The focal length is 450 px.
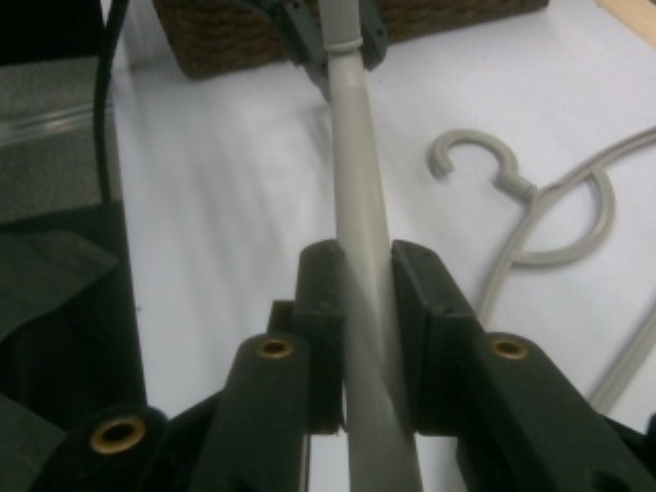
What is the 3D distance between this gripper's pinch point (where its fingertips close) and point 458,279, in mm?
190

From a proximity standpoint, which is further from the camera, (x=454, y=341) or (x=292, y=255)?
(x=292, y=255)

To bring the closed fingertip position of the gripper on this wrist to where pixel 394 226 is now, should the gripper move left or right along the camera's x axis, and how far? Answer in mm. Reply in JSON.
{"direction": "right", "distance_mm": 38}

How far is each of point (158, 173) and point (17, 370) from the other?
0.17 meters

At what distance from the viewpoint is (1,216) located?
108.2cm

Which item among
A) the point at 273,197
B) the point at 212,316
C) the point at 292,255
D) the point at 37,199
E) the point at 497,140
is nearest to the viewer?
the point at 212,316

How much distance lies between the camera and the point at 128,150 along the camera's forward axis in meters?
0.34

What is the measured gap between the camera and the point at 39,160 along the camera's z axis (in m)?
1.18

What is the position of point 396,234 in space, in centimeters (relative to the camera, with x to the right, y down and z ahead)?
(4.7, -0.8, 30.4)

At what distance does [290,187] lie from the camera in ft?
1.07

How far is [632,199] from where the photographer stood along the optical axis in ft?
1.06

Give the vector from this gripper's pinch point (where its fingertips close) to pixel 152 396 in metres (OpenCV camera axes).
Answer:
(-0.104, 0.077, 0.131)

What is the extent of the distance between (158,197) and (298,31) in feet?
0.58

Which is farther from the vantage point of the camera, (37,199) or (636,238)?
(37,199)

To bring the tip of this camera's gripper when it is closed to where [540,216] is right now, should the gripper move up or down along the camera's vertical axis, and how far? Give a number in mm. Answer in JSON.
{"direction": "up", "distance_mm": 27}

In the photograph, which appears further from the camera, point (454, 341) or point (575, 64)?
point (575, 64)

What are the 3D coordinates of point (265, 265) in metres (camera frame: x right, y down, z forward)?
(-0.041, 0.013, 0.290)

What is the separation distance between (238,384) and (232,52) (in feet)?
1.23

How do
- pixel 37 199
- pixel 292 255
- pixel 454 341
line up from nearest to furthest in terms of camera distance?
pixel 454 341 < pixel 292 255 < pixel 37 199

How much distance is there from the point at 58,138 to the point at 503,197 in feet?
4.21

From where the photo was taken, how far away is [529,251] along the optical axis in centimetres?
29.8

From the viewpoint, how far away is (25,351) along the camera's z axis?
0.32 metres

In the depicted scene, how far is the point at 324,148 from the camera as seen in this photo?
1.143 ft

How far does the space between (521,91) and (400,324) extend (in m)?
0.37

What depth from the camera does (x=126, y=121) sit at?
362mm

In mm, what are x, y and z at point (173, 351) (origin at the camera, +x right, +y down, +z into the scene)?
(-90, 61, 258)

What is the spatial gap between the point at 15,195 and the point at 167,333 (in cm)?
111.6
